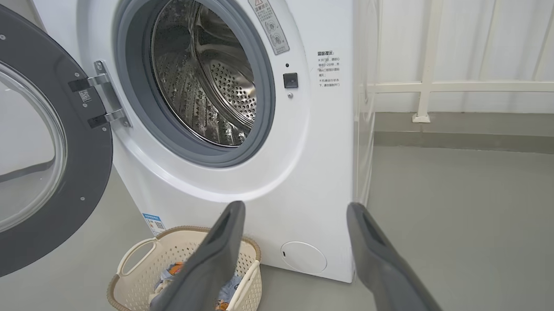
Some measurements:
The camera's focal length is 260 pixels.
Quick one: depth of the spot at <151, 18>? (Unit: millimeters) A rough figure will do.
486 millimetres
What's the depth of the spot at <21, 67> in this frame? (Unit: millimeters) A rough figure will do.
416 millimetres
depth check: the spot at <160, 252> vs the spot at <490, 128>, which is farther
the spot at <490, 128>
At what distance from the camera does the spot at <494, 233> appear? (Unit: millimeters) A rough figure will do.
635 millimetres
